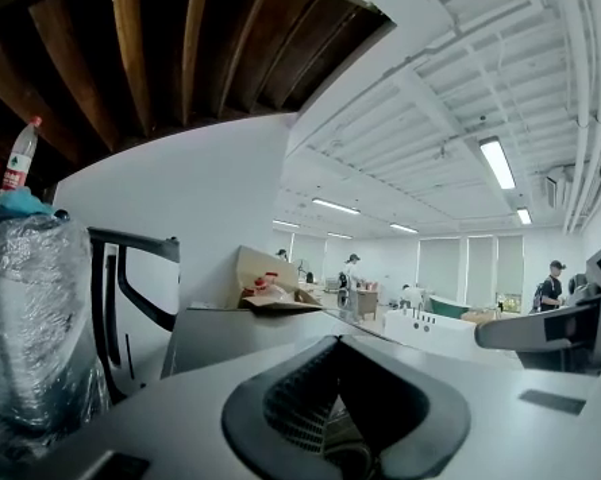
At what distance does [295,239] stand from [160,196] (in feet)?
14.504

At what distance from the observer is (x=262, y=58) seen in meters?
0.992

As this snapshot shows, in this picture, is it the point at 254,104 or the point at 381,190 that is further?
the point at 381,190

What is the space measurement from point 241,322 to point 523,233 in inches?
250.59

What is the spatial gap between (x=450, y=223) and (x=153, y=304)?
5592 millimetres

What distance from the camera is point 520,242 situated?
3.392m

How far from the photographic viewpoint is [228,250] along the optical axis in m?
1.610

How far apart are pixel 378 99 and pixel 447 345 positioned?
3334mm

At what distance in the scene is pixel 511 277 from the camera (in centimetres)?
351.9

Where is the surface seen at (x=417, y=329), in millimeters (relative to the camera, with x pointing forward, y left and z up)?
(2798, -1859, -1483)

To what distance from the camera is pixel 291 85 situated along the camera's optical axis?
1.356m

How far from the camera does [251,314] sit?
736 millimetres

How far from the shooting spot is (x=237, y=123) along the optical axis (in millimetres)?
1575

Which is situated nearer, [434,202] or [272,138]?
[272,138]

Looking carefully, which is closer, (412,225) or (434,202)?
(434,202)

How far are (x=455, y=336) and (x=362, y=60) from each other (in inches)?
133.51

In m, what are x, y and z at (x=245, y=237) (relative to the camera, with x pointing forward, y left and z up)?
(1.684, 0.457, 0.016)

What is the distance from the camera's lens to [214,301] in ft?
4.972

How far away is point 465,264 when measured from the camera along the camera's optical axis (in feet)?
14.270

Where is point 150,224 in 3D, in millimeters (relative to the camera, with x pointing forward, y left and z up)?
(1319, 1067, 106)

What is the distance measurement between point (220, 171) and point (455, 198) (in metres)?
3.878

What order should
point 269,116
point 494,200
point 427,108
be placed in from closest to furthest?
point 427,108, point 269,116, point 494,200

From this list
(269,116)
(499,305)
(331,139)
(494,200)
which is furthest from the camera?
(499,305)
